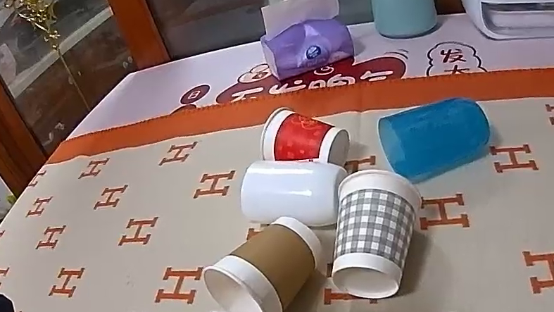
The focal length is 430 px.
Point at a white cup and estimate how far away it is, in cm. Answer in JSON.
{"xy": [302, 191], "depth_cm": 39.6}
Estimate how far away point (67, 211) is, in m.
0.56
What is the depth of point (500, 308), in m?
0.32
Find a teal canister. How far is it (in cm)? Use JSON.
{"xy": [403, 9], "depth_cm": 67.2}
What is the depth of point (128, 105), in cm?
78.1
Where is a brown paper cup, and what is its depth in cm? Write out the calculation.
Location: (255, 279)
Endpoints: (244, 243), (292, 298)
Size in pixels = sqrt((292 - 244)^2 + (298 - 243)^2) = 73 px
Physical size ≈ 5.8 cm
Distance = focal length * physical size / size in pixels = 430 * 5.8 / 73 = 34.2 cm
